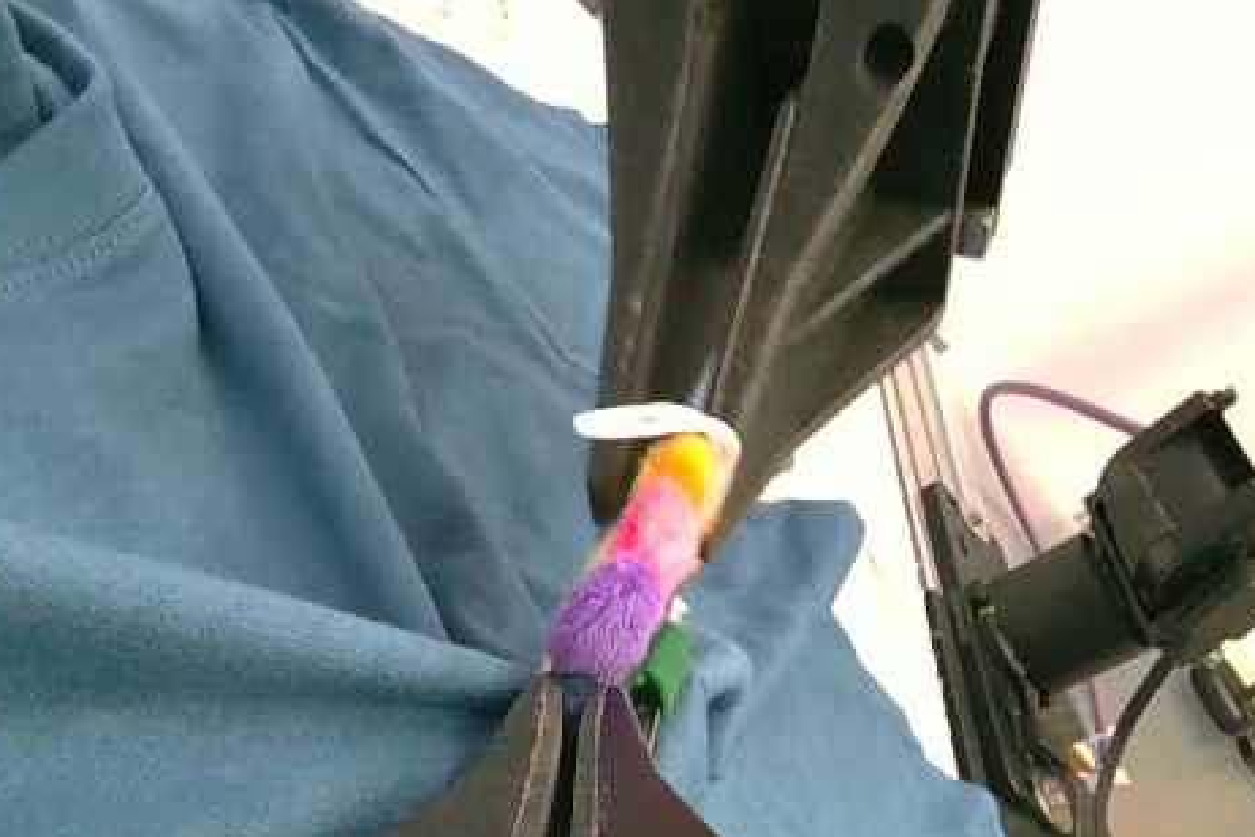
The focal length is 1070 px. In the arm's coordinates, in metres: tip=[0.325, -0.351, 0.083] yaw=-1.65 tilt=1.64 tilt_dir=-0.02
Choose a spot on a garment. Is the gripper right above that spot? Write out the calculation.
Garment: at (177, 292)
Going straight down, the gripper lands at: (577, 710)
Gap right in the image ~ -0.066 m
Gap up in the image ~ 0.103 m
Image right, in the arm's axes = (cos(yaw), sin(yaw)) = (cos(-1.65), sin(-1.65)) = (-0.079, -0.997)
Image up, in the arm's axes = (-sin(yaw), cos(yaw)) = (0.997, -0.079)
Move = gap right * image right + gap up * image up = -0.066 * (-0.079, -0.997) + 0.103 * (0.997, -0.079) = (0.108, 0.058) m
Goal = tip + move = (0.325, -0.351) + (0.108, 0.058) = (0.433, -0.293) m
Length of the move = sqrt(0.108**2 + 0.058**2) = 0.123 m
Lined up (within 0.02 m)? 0.123 >= 0.02, so no
